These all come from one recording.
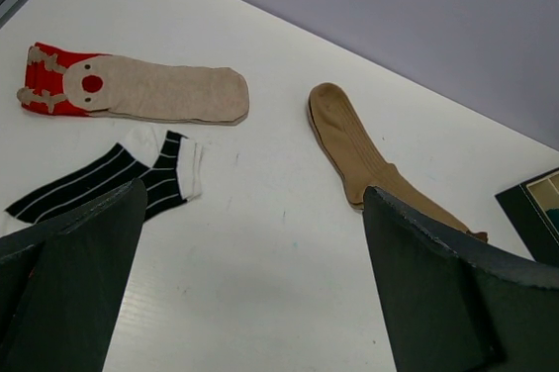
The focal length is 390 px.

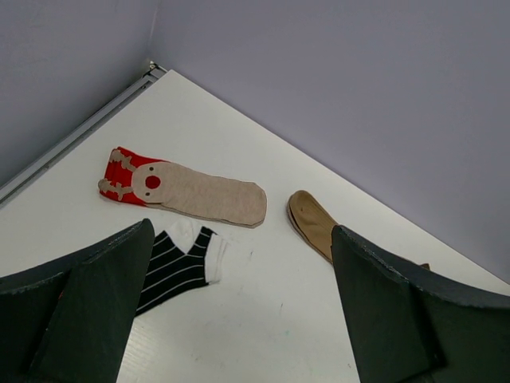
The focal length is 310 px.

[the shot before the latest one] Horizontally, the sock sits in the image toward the left.
